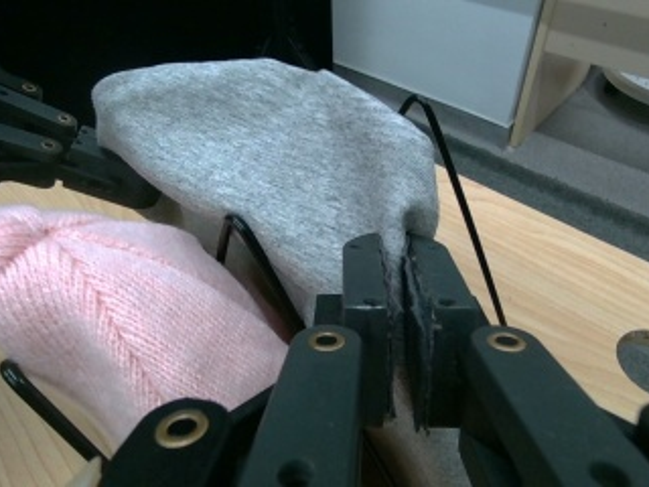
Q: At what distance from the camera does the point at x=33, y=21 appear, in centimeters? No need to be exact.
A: approximately 113 centimeters
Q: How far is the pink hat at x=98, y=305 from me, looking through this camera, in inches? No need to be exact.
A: approximately 4 inches
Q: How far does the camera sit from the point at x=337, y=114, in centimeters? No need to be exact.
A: approximately 15 centimeters
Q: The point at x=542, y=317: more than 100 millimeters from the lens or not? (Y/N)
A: Y
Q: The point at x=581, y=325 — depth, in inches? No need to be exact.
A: approximately 12 inches
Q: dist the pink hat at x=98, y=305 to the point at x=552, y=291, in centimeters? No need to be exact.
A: approximately 31 centimeters
